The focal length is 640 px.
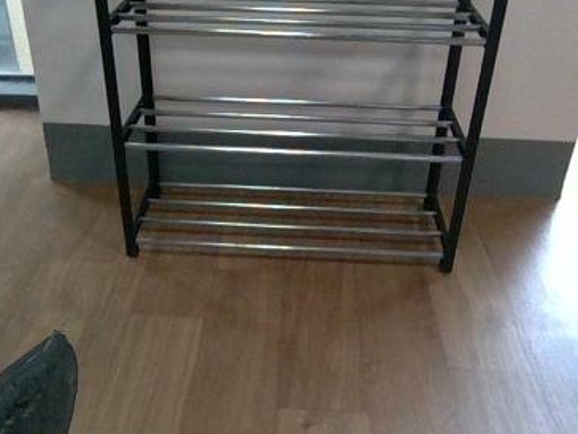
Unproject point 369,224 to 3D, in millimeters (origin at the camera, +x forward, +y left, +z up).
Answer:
(1050, -131, -13)

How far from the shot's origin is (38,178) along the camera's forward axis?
3.839 feet

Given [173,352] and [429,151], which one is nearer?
[173,352]

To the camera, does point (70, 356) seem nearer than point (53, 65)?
Yes

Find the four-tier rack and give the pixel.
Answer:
(297, 53)

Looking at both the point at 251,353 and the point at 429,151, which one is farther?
the point at 429,151

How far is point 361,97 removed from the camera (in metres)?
1.103

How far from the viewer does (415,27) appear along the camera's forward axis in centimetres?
94.1

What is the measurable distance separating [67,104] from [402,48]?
58.8 cm

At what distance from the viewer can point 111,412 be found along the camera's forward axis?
0.703 m

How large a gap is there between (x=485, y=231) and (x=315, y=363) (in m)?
0.421

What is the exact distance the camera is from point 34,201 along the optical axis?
1.099 metres

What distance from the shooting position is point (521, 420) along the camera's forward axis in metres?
0.710

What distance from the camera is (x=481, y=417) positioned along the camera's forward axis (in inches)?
28.07

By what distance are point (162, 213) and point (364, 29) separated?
1.450 feet

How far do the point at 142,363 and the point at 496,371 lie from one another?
1.412 feet

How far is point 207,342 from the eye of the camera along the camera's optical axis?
0.800m

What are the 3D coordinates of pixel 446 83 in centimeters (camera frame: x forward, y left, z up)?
(106.2, -26.2, 22.2)
